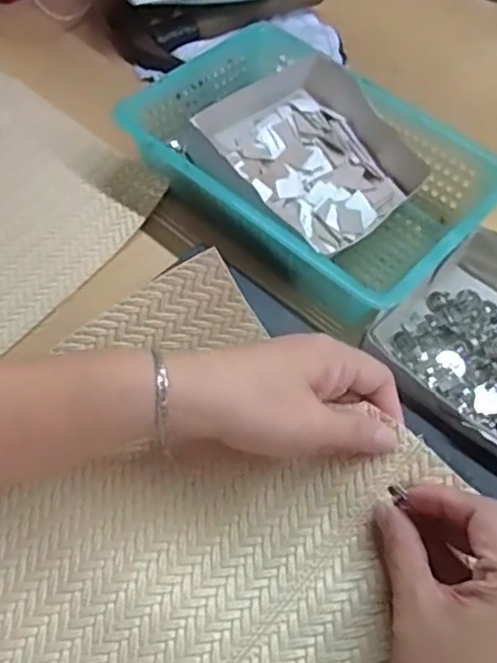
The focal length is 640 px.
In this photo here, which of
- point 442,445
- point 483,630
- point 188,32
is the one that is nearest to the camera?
point 483,630

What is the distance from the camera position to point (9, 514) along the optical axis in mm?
333

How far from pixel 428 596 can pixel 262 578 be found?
85mm

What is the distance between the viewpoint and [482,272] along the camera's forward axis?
0.48 m

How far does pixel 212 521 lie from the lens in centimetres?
34.4

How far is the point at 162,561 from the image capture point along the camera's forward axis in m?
0.33

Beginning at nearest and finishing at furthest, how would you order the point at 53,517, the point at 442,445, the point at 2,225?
the point at 53,517 < the point at 442,445 < the point at 2,225

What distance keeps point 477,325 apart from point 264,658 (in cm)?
26.9

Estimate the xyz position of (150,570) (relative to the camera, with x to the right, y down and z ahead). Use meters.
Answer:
(-0.051, 0.124, 0.324)

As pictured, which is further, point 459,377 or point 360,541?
point 459,377

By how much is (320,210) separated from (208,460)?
214mm

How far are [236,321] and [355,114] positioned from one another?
0.23m

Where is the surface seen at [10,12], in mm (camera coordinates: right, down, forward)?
(-222, -296, 615)

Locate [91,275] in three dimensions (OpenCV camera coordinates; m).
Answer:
(-0.111, -0.039, 0.457)

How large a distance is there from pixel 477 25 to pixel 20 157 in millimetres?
492

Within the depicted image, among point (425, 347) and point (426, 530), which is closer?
point (426, 530)

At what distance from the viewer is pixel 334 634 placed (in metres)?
0.32

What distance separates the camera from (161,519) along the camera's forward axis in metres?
0.34

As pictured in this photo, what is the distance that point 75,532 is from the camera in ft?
1.09

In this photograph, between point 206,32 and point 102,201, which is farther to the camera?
point 206,32

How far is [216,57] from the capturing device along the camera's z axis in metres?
0.52

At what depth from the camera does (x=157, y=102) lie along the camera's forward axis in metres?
0.49

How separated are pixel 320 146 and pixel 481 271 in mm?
151
